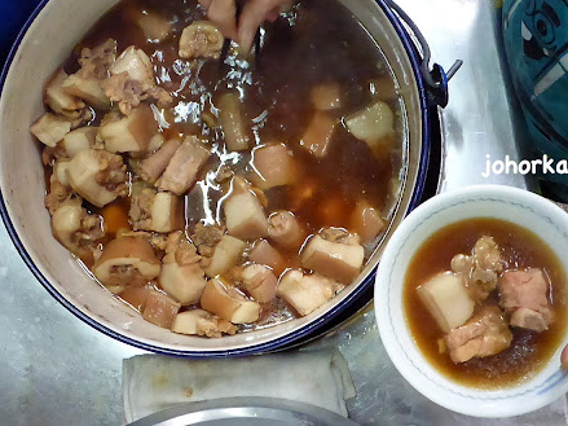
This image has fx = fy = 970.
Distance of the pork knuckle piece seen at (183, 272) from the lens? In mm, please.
805 mm
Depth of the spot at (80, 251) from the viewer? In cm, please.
83.7 cm
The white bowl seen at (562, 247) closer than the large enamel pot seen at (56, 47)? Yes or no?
yes
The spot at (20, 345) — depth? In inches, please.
35.0 in
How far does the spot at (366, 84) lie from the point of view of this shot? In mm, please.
835 mm
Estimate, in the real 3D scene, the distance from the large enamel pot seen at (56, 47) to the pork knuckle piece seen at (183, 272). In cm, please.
22.3 cm
